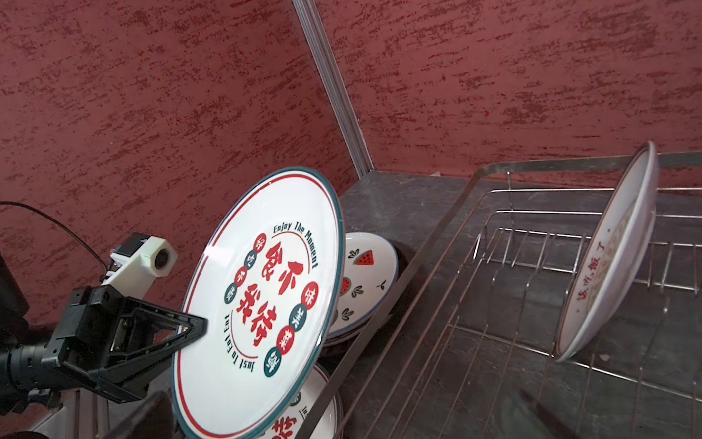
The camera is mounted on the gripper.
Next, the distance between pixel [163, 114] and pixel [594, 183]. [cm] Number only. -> 75.1
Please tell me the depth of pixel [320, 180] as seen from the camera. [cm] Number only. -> 24.5
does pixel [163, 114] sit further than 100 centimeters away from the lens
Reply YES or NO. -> NO
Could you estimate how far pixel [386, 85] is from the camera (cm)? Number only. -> 73.2
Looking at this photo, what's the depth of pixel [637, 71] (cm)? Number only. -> 43.1
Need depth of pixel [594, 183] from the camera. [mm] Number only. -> 545
